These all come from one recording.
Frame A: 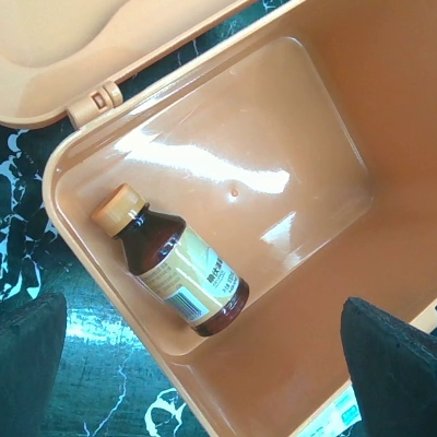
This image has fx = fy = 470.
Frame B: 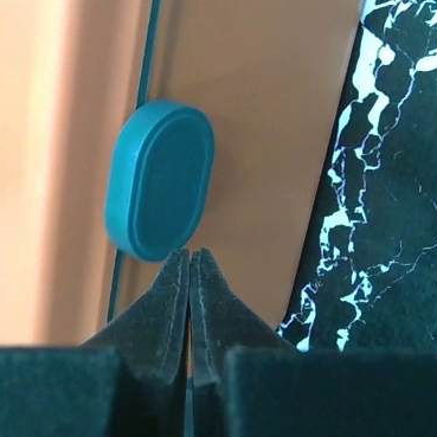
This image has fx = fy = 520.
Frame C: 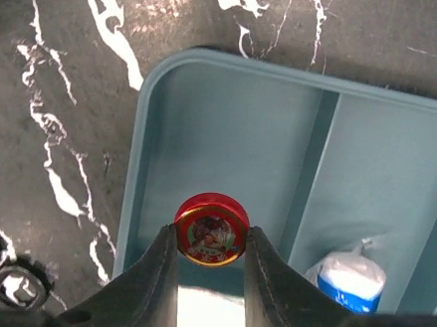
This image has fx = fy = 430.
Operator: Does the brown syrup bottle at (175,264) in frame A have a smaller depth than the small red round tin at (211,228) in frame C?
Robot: no
